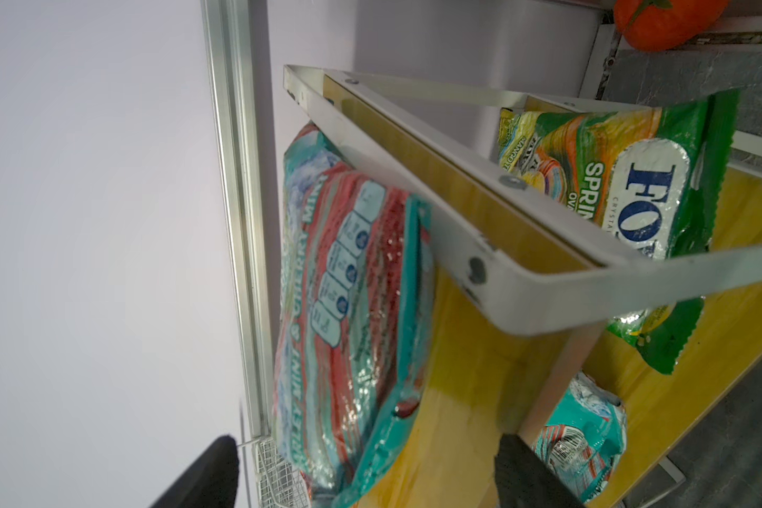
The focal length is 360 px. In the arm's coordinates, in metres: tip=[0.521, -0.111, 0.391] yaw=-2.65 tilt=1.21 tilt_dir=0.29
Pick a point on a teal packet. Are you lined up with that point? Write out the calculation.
Teal packet: pixel (348, 303)
Going straight down, the gripper lands at: (386, 447)
Offset right in the picture ≈ -0.005 m
Offset up in the picture ≈ 0.039 m
Picture right, in the arm's axes = (cos(yaw), sin(yaw)) = (cos(-2.65), sin(-2.65)) = (-0.882, -0.472)
Picture up, in the arm's axes = (-sin(yaw), cos(yaw)) = (0.472, -0.882)
Move = offset right × picture right + offset up × picture up = -0.005 × (-0.882, -0.472) + 0.039 × (0.472, -0.882) = (0.023, -0.032) m
Target = tip + move = (0.521, -0.111) + (0.023, -0.032) = (0.544, -0.143) m
Length of the move = √(0.023² + (-0.032)²) = 0.039 m
Lined up (within 0.02 m)? 0.039 ≥ 0.02, so no
